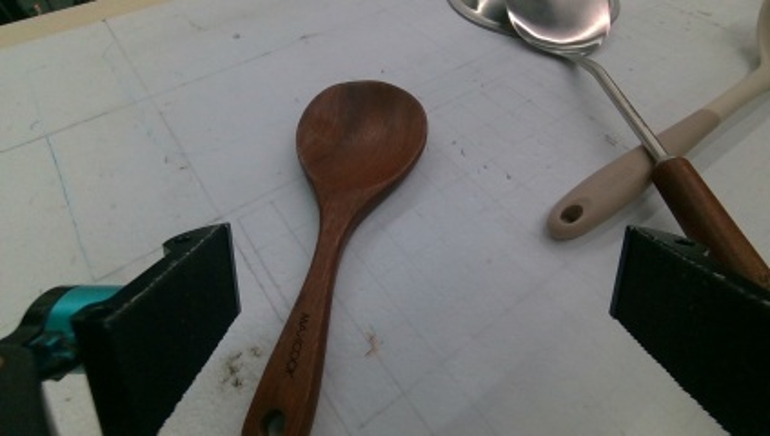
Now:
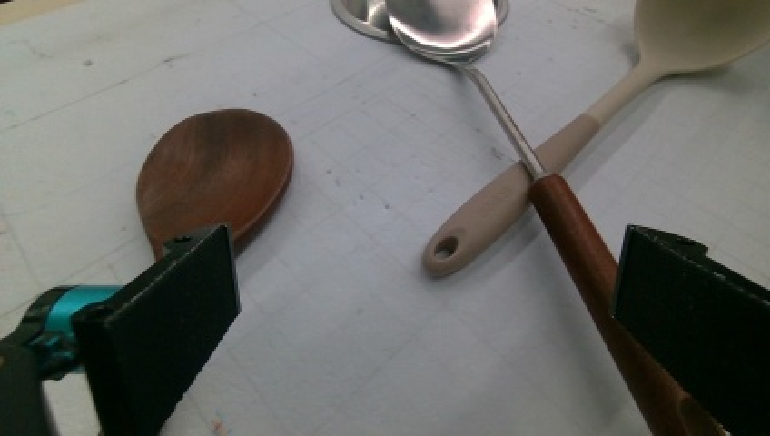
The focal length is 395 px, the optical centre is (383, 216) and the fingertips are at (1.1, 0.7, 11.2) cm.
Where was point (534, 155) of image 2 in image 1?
[657, 140]
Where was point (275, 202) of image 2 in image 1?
[413, 162]
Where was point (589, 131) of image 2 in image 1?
[709, 124]
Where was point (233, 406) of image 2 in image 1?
[383, 323]
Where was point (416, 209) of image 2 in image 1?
[536, 182]
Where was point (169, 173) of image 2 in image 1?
[320, 130]
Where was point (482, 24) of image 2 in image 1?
[596, 22]
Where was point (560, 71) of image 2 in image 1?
[673, 70]
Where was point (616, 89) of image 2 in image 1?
[737, 89]
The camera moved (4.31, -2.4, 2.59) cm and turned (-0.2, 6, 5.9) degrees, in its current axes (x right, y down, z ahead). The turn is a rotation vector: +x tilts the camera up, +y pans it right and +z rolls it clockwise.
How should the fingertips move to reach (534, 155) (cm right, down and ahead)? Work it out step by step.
Same point in image 1: (657, 140)
Lens distortion: small
With the camera's turn undone = (657, 140) rotated by (0.2, -6, -5.9) degrees = (591, 119)
Shift in x = 591 − 534 = 57 px
Pixels from centre = 591 − 383 = 208 px
Depth = (focal length × move right − pixels from centre × move ahead) / shift = (395 × 4.31 − 208 × 2.59) / 57 = (1702.45 − 538.72) / 57 = 1163.73 / 57 = 20.4 cm
Right of the camera = (x − centre x) × depth / focal length = (534 − 383) × 20.4 / 395 = 7.8 cm
Down from the camera = (y − centre y) × depth / focal length = (155 − 216) × 20.4 / 395 = -3.2 cm
From the fingertips = (right, down, depth) − fingertips = (7.8, -3.2, 20.4) − (1.1, 0.7, 11.2) = (6.7, -3.9, 9.2) cm
Between the fingers? no
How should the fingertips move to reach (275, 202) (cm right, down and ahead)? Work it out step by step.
Same point in image 1: (413, 162)
Lens distortion: small
With the camera's turn undone = (413, 162) rotated by (0.2, -6, -5.9) degrees = (366, 160)
Shift in x = 366 − 275 = 91 px
Pixels from centre = 366 − 383 = -17 px
Depth = (focal length × move right − pixels from centre × move ahead) / shift = (395 × 4.31 − (-17) × 2.59) / 91 = (1702.45 − (-44.03)) / 91 = 1746.48 / 91 = 19.2 cm
Right of the camera = (x − centre x) × depth / focal length = (275 − 383) × 19.2 / 395 = -5.2 cm
Down from the camera = (y − centre y) × depth / focal length = (202 − 216) × 19.2 / 395 = -0.7 cm
From the fingertips = (right, down, depth) − fingertips = (-5.2, -0.7, 19.2) − (1.1, 0.7, 11.2) = (-6.3, -1.4, 8.0) cm
Between the fingers? no
